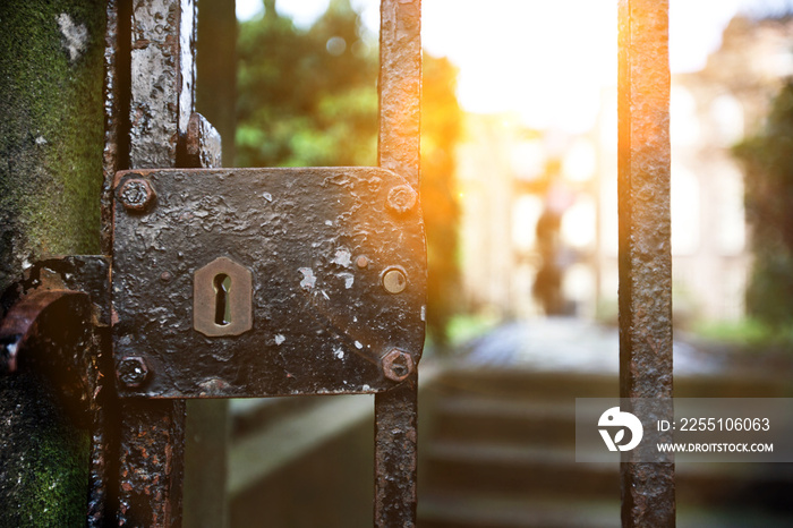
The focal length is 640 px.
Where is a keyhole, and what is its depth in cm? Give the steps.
Position in the image: (222, 299)
Edges: (222, 273), (222, 325)
Size in pixels = 325 - 273 = 52 px
True size ≈ 2.8 cm
Depth = focal length * true size / size in pixels = 640 * 2.8 / 52 = 34.5 cm
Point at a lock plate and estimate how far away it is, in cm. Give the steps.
Position in the image: (287, 272)
Edges: (112, 286), (425, 274)
Size in pixels = sqrt((425 - 112)^2 + (286 - 274)^2) = 313 px
True size ≈ 16.7 cm
Depth = focal length * true size / size in pixels = 640 * 16.7 / 313 = 34.1 cm
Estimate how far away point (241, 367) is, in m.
0.342
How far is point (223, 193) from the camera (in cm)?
34.5
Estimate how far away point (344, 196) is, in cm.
34.6
